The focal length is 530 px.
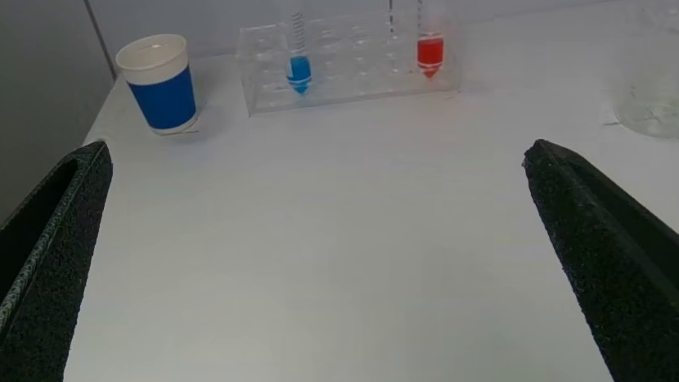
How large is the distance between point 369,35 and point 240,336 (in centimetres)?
41.2

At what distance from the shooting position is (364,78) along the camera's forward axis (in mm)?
599

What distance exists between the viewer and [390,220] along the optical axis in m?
0.449

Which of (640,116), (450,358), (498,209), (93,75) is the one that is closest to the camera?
(450,358)

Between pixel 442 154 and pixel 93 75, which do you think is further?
pixel 93 75

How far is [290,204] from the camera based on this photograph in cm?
47.5

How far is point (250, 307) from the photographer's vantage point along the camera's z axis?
396 millimetres

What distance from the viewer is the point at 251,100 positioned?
0.590m

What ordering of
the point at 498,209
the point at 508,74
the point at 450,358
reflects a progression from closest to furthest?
the point at 450,358
the point at 498,209
the point at 508,74

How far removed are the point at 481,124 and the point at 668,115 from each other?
0.160 metres

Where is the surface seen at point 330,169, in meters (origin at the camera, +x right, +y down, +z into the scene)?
(-0.010, -0.021, 0.505)

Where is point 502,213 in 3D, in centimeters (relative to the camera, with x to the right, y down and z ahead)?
(13.0, 1.8, 44.5)

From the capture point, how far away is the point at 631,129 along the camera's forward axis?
1.654ft

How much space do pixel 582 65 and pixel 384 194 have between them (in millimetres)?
285

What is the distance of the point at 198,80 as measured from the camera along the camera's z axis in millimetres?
658

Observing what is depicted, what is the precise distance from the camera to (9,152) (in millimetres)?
907

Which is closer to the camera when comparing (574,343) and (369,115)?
(574,343)

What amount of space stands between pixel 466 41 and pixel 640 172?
275 millimetres

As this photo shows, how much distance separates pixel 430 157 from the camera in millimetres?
503

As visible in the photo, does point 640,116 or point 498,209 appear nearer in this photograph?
point 498,209

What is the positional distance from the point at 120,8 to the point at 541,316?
24.71 inches

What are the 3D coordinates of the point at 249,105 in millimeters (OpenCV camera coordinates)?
(-102, -98, 589)

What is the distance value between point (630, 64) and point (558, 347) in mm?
365
